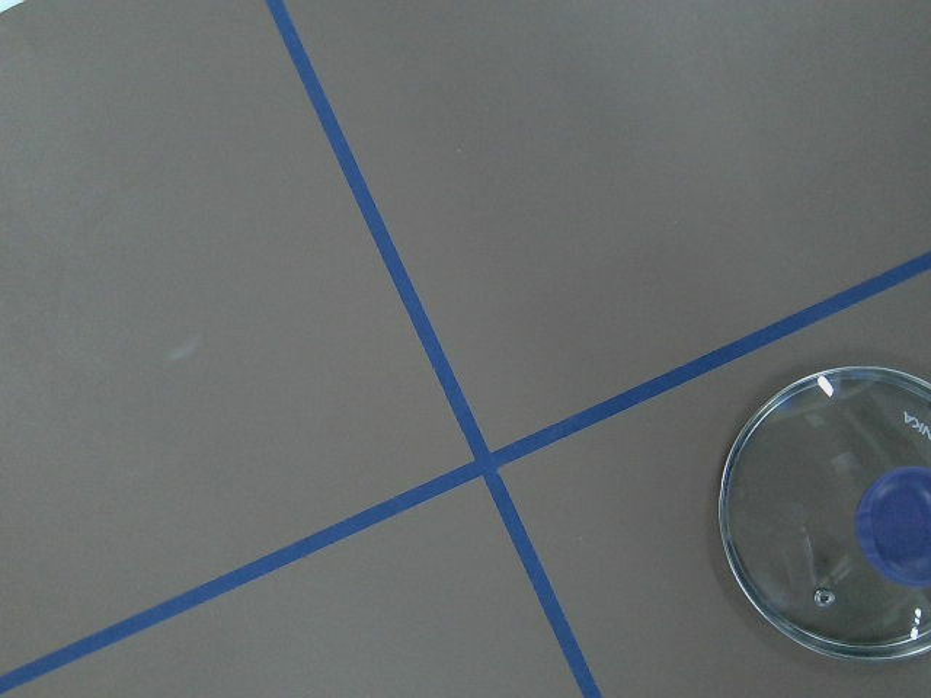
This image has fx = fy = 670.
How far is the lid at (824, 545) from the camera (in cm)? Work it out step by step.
Actual size ≈ 16.9 cm
Edge pixels: (824, 371), (824, 653)
Apparent size = 653 - 371 = 282 px
Distance from the camera = focal length * actual size / apparent size = 670 * 16.9 / 282 = 40.2 cm
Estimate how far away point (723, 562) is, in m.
0.41
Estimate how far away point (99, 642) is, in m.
0.42
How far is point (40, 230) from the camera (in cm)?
43.3
